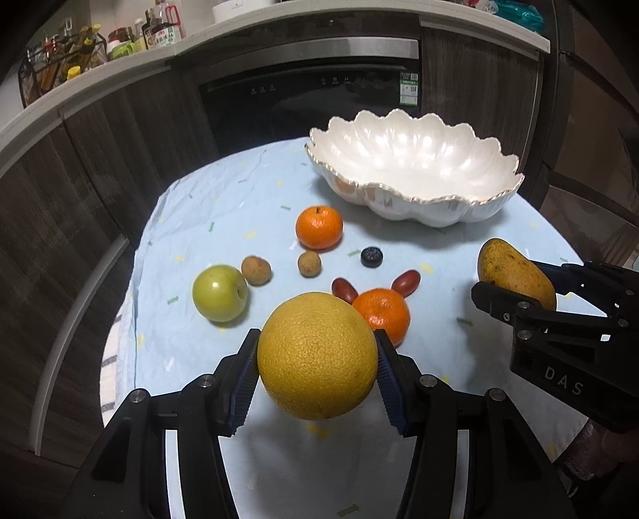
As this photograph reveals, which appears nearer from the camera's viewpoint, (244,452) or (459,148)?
(244,452)

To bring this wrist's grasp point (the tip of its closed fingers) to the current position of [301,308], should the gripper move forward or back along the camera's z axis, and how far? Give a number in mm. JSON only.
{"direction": "back", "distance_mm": 32}

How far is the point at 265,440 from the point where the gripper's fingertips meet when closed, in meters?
0.086

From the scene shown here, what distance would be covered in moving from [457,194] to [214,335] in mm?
327

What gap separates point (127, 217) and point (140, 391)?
56.2cm

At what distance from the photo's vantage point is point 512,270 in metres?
0.118

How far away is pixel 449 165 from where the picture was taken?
31.9 cm

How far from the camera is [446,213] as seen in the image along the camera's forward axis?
188 millimetres

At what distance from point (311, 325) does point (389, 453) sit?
11.2 cm

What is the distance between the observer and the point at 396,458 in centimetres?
11.7

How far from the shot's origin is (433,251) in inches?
8.93

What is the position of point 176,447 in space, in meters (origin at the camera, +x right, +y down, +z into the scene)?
(-0.107, 0.135, 0.128)

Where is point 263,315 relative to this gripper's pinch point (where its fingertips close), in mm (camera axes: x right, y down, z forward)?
(-45, 3, 73)

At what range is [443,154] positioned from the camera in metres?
0.328

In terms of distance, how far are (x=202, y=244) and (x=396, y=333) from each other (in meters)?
0.235

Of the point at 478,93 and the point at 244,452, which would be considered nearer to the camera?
the point at 244,452

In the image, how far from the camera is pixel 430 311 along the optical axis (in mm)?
186

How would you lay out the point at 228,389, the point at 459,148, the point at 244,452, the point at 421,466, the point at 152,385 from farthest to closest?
the point at 459,148
the point at 152,385
the point at 244,452
the point at 228,389
the point at 421,466

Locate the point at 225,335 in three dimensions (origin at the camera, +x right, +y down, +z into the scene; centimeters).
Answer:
(-7.7, 5.4, 19.3)

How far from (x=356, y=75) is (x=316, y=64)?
0.319ft

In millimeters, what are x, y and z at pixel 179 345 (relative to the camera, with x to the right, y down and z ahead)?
(-122, 66, 188)

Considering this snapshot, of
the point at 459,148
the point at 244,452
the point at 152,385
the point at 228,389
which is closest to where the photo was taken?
the point at 228,389

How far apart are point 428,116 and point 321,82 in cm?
29.1

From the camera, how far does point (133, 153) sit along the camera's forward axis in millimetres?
410

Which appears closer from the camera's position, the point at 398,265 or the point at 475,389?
the point at 475,389

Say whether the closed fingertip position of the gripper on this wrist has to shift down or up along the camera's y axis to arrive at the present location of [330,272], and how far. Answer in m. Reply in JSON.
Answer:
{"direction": "up", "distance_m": 0.034}

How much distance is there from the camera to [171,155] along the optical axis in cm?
53.3
